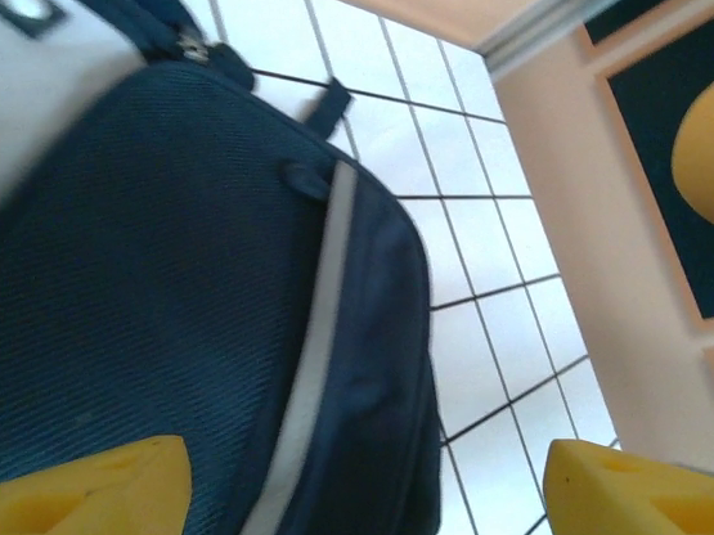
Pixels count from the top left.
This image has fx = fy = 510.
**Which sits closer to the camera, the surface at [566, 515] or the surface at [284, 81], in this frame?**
It looks like the surface at [566, 515] is nearer.

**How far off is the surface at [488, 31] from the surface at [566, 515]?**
The distance is about 67.9 cm.

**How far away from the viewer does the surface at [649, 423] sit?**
Estimated at 60.9 cm.

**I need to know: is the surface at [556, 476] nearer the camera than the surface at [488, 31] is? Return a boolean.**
True

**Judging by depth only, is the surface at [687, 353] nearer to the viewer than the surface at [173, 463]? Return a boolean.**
False

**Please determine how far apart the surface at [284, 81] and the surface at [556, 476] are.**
About 36.0 cm, straight-line.

